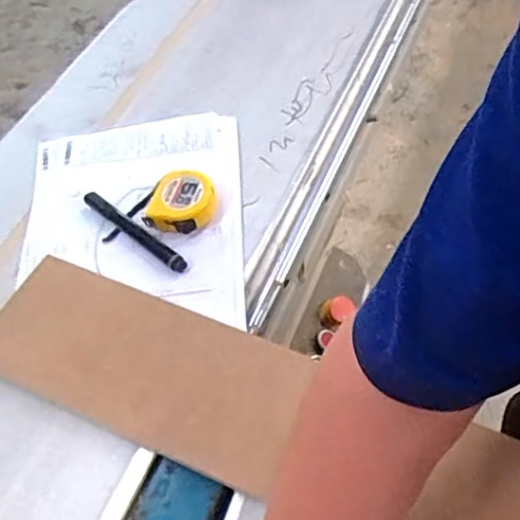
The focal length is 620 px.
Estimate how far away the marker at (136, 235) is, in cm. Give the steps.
Opposite edges: (83, 196), (185, 271)
Physical size across the view ≈ 13.1 cm
Size in the image = sqrt((185 - 83)^2 + (271 - 196)^2) = 127 px
Depth = focal length * physical size / size in the image = 620 * 13.1 / 127 = 64.0 cm
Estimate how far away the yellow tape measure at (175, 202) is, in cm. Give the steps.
Opposite edges: (145, 207), (217, 207)
Physical size across the view ≈ 7.6 cm
Size in the image = 217 - 145 = 72 px
Depth = focal length * physical size / size in the image = 620 * 7.6 / 72 = 65.4 cm
